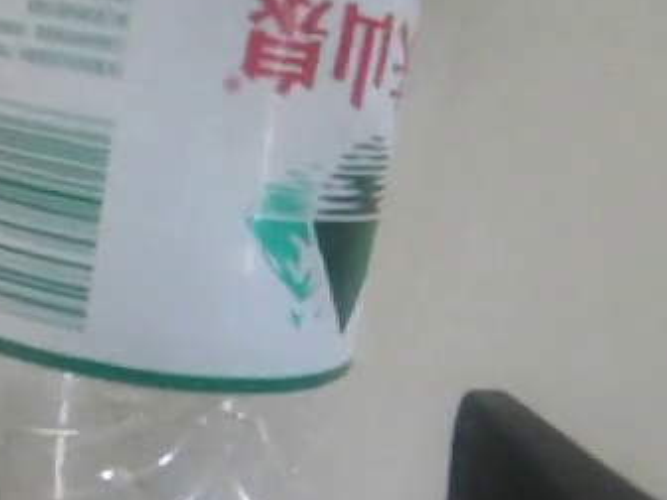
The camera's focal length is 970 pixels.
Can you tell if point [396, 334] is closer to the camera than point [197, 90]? No.
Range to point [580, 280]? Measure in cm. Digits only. 18.8
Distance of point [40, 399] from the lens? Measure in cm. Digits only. 18.7
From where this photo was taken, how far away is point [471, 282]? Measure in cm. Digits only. 18.7
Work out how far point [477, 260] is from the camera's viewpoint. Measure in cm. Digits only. 18.7
